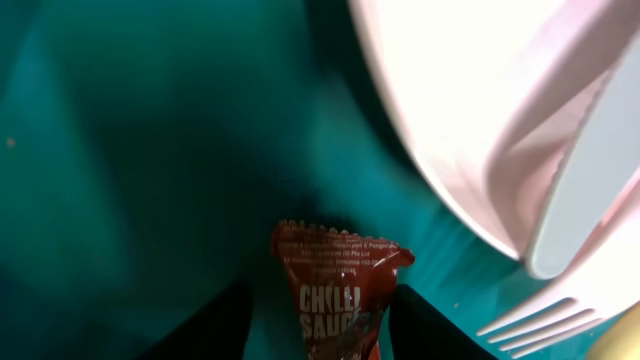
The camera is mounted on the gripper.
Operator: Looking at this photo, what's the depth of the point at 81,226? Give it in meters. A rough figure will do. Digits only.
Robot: 0.08
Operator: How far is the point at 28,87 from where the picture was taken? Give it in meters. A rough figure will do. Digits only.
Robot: 0.07
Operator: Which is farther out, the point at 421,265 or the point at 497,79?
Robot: point at 421,265
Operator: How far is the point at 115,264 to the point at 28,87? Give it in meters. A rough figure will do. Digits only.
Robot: 0.05
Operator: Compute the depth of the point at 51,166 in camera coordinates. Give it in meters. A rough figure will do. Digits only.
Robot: 0.07
